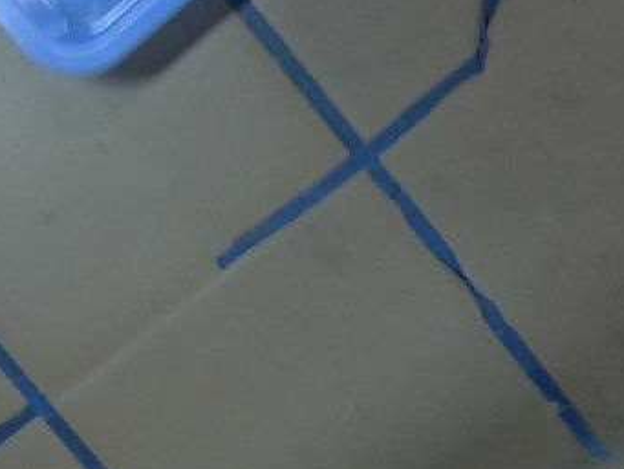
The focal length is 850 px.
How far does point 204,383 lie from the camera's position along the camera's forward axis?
19.18 inches

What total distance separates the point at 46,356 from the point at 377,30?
263mm

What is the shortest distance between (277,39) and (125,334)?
0.19 m

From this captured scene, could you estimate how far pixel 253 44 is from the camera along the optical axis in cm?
45.7

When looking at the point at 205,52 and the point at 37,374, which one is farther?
the point at 37,374

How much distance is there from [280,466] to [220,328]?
0.291 ft

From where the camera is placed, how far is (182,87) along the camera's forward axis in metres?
0.46

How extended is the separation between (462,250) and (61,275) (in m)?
0.23

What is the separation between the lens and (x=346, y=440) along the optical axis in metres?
0.49

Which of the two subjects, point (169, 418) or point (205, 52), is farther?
point (169, 418)

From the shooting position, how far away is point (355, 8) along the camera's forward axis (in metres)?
0.45

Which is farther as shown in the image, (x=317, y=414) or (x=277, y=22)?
(x=317, y=414)

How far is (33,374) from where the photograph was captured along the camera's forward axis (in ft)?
1.62

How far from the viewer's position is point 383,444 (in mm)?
486

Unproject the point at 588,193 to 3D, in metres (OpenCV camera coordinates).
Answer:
(0.147, -0.022, 0.458)

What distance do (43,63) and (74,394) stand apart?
19.1 cm

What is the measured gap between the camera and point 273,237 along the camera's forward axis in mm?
471

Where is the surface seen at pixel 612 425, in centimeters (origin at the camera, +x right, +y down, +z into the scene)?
(16.7, 10.7, 47.6)

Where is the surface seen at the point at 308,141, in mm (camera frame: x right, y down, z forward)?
(-2, -50, 462)

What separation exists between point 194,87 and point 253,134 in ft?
0.13

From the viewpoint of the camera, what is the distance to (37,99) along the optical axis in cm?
46.9
